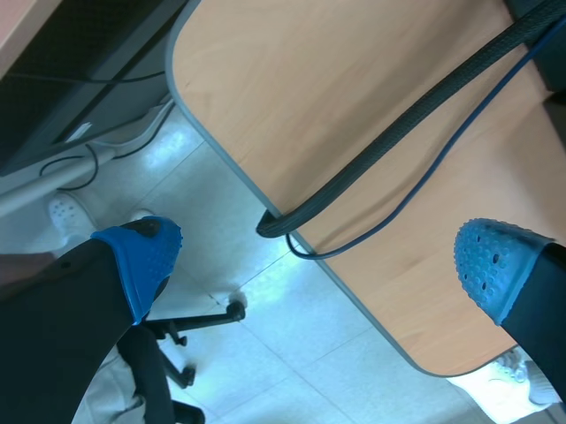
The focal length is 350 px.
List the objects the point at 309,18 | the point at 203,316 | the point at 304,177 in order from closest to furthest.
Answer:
the point at 309,18 → the point at 304,177 → the point at 203,316

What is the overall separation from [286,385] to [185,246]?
0.71 m

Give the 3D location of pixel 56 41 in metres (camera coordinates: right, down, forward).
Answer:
(-0.229, -0.177, 0.343)

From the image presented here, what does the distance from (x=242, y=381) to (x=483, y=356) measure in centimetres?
119.1

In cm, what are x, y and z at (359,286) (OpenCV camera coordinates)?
(7.6, 7.0, 35.8)

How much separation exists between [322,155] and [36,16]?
266mm

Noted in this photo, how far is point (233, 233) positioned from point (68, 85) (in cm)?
74.2

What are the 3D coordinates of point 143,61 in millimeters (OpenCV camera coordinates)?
(-226, -250, 547)

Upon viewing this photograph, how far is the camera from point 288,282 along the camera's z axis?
1.19 m

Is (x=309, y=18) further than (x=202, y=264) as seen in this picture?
No

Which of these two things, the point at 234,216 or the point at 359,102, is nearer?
the point at 359,102

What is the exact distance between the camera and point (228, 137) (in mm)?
299

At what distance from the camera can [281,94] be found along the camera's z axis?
0.28 m

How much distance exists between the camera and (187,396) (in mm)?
1451

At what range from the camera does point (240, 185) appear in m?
1.07

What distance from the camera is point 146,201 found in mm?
1102

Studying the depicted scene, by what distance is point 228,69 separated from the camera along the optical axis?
0.28m

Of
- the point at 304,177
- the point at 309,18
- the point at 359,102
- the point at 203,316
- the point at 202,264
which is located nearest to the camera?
the point at 309,18

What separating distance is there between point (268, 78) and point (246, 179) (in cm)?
8.9

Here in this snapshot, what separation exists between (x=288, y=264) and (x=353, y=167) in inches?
35.70

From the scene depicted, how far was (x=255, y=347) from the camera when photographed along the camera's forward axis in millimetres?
1317

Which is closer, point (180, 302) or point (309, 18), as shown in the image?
point (309, 18)

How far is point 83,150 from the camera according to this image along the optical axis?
941 millimetres
